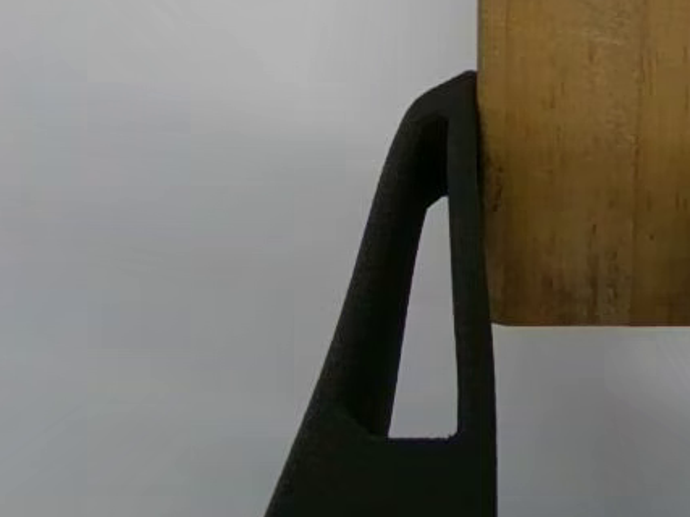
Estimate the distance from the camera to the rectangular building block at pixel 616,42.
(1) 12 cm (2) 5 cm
1

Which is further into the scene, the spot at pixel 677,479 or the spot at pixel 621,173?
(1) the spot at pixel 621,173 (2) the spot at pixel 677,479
2

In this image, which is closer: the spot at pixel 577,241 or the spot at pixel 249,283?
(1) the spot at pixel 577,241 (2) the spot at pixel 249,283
1

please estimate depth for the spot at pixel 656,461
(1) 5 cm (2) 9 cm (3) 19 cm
3

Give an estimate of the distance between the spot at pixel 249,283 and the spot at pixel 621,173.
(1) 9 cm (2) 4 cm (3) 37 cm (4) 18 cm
1

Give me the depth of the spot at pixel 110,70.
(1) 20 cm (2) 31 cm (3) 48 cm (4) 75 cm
1

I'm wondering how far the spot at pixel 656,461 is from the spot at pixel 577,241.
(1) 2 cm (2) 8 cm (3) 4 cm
2

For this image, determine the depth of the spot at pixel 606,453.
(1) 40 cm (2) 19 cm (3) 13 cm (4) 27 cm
2

